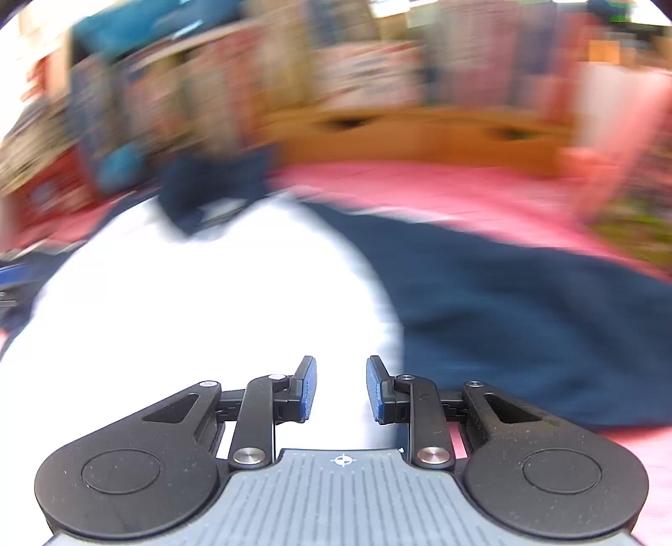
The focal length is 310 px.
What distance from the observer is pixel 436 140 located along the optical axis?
1.256ft

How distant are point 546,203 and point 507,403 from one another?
33.5cm

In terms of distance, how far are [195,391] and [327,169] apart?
14.55 inches

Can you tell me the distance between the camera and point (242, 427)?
67 millimetres

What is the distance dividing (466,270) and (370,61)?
29.7 centimetres

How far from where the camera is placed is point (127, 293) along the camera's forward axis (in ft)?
0.821

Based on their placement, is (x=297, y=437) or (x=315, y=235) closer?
(x=297, y=437)

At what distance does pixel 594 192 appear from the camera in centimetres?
27.3

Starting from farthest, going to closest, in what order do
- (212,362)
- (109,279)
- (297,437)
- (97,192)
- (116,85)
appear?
(97,192), (116,85), (109,279), (212,362), (297,437)

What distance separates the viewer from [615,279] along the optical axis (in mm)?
194

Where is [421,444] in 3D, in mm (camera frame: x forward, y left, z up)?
(61, -17, -33)

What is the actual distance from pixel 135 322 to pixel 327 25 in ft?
1.451

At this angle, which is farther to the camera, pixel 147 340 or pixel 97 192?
pixel 97 192

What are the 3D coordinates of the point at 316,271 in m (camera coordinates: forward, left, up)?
(0.244, 0.021, 0.013)

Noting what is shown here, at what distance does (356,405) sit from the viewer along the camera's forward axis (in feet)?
0.544

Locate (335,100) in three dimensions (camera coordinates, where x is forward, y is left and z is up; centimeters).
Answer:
(37.0, 1.2, 25.0)

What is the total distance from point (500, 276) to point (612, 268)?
0.382ft

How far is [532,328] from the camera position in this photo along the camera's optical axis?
18.2 centimetres

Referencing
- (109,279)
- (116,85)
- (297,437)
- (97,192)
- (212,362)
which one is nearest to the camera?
(297,437)

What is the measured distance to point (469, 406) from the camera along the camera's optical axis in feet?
0.258

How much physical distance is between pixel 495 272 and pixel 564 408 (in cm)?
11.1

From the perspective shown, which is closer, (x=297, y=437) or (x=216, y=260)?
(x=297, y=437)

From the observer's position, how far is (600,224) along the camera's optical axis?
26.9 centimetres
